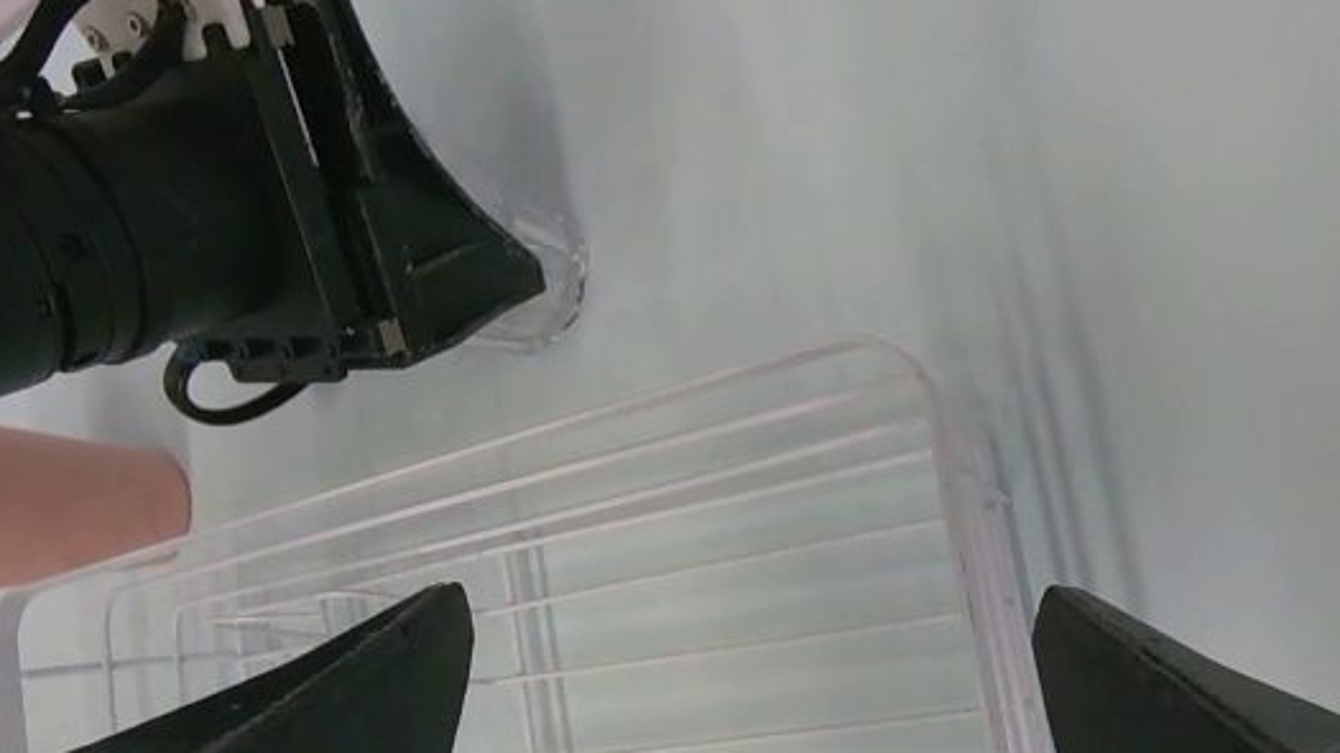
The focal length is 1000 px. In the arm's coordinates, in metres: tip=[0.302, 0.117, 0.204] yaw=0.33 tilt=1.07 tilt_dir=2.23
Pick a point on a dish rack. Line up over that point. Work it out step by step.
Dish rack: pixel (953, 453)
Going straight down, the gripper lands at: (1062, 595)
Offset right in the picture ≈ -0.033 m
Offset up in the picture ≈ 0.047 m
Picture right, in the arm's axes = (cos(yaw), sin(yaw)) = (cos(0.33), sin(0.33)) = (0.946, 0.324)
Picture up, in the arm's axes = (-sin(yaw), cos(yaw)) = (-0.324, 0.946)
Move = offset right * picture right + offset up * picture up = -0.033 * (0.946, 0.324) + 0.047 * (-0.324, 0.946) = (-0.046, 0.034) m
Target = tip + move = (0.302, 0.117) + (-0.046, 0.034) = (0.256, 0.151) m
Distance to move = sqrt((-0.046)^2 + 0.034^2) = 0.057 m
Already lined up (within 0.02 m)? 0.057 >= 0.02, so no
